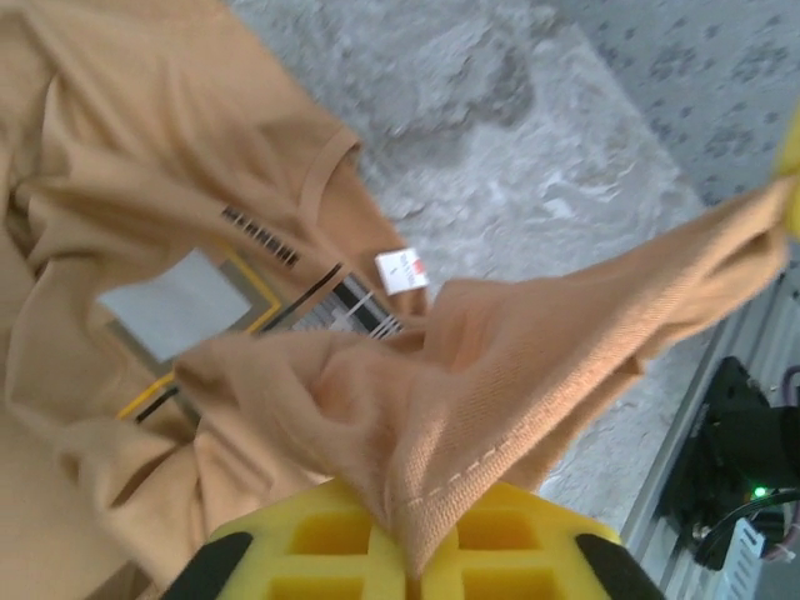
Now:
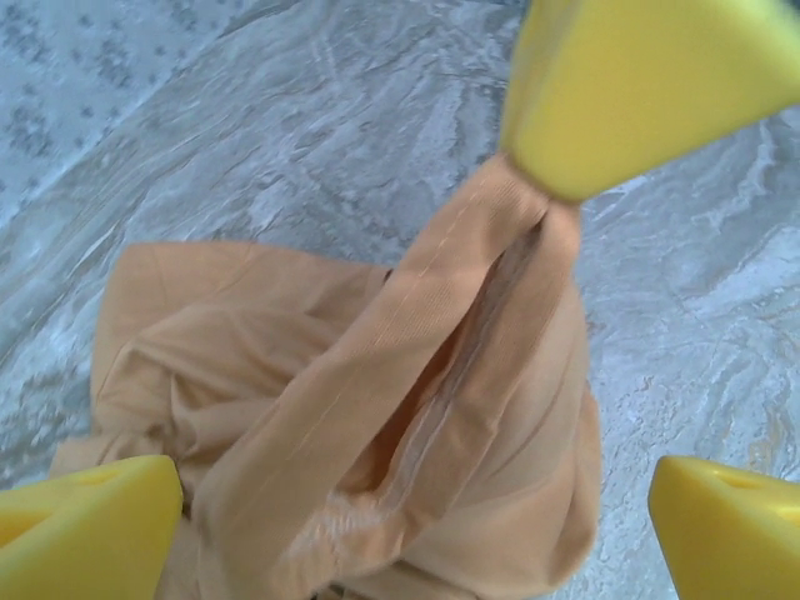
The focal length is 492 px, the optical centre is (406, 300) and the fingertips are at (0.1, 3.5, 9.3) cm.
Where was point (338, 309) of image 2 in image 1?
[288, 144]
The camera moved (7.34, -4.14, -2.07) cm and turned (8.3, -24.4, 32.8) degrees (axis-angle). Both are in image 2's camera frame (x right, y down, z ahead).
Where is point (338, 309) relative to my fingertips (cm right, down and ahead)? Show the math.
Same point in image 1: (288, 144)
Lens distortion: small
With the camera's turn undone = (288, 144) rotated by (-8.3, 24.4, -32.8) degrees = (448, 247)
Parallax in x = 448 - 338 = 110 px
Pixels from centre = 448 - 406 = 42 px
Depth = (focal length * move right - pixels from centre * move ahead) / parallax = (492 * 7.34 - 42 * (-2.07)) / 110 = (3611.28 - (-86.94)) / 110 = 3698.22 / 110 = 33.6 cm
Right of the camera = (x - centre x) * depth / focal length = (338 - 406) * 33.6 / 492 = -4.6 cm
Down from the camera = (y - centre y) * depth / focal length = (309 - 300) * 33.6 / 492 = 0.6 cm
From the fingertips = (right, down, depth) - fingertips = (-4.6, 0.6, 33.6) - (0.1, 3.5, 9.3) = (-4.7, -2.9, 24.3) cm
Would closing now pinch that exact spot? no
